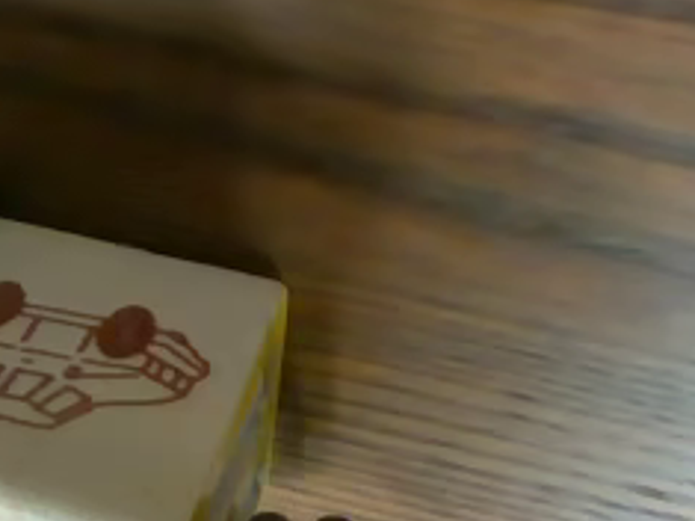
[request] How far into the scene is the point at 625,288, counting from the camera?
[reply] 0.084 metres or so.
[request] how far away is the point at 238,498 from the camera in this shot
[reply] It's 0.083 metres away.
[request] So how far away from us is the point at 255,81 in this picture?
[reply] I'd say 0.079 metres.
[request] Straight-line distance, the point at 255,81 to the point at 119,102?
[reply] It comes to 0.013 metres.
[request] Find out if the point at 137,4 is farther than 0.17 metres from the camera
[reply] no
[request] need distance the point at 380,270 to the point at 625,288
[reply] Straight line: 0.021 metres.
